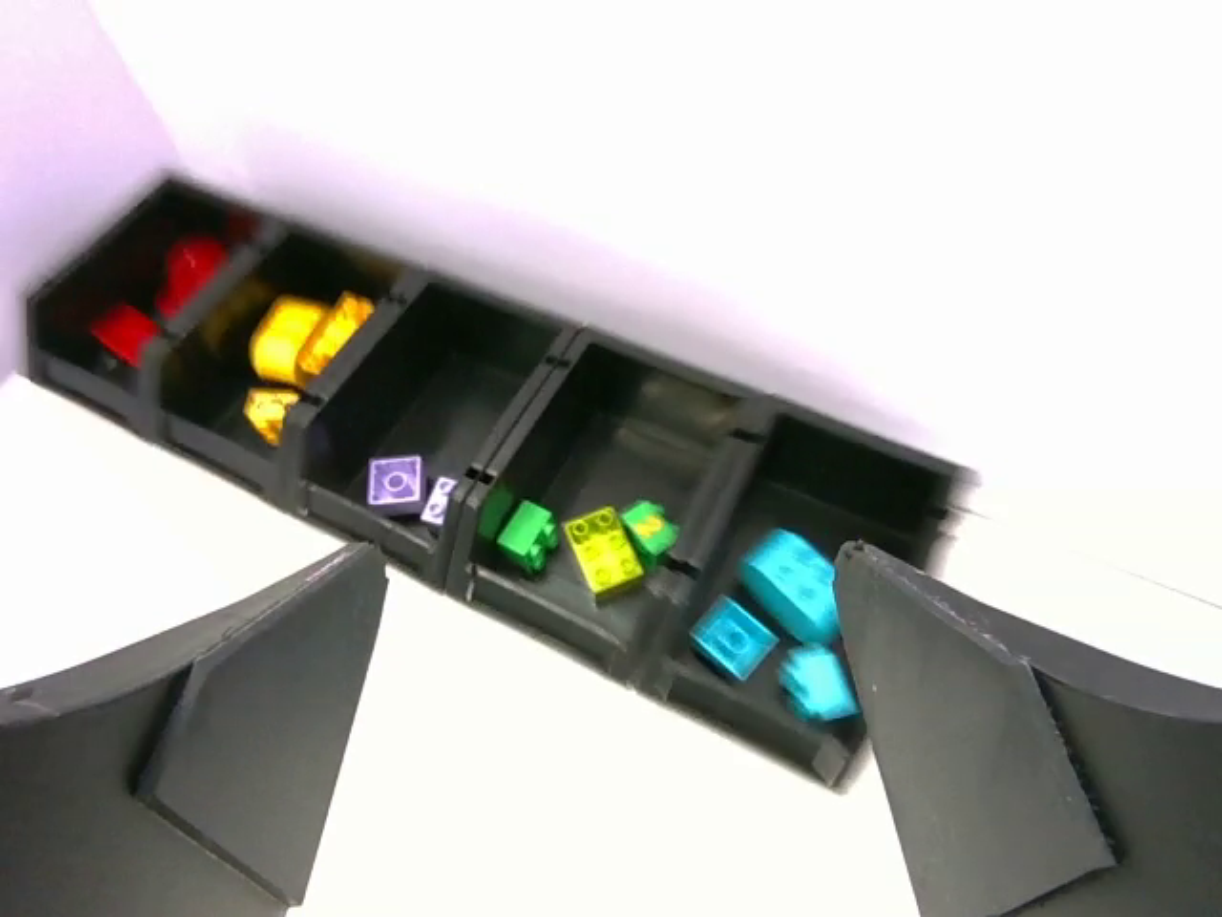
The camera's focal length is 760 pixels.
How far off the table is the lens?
Around 436 mm.
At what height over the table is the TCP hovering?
Around 298 mm.
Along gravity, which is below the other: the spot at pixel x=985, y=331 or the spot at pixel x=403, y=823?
The spot at pixel x=403, y=823.
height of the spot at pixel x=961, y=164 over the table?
Around 215 mm.
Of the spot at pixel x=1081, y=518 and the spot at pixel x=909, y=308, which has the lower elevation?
The spot at pixel x=1081, y=518.
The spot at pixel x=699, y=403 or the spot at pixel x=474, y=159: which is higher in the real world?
The spot at pixel x=474, y=159.
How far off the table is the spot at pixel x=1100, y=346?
Around 138 mm.
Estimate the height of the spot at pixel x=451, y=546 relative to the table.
Around 57 mm.
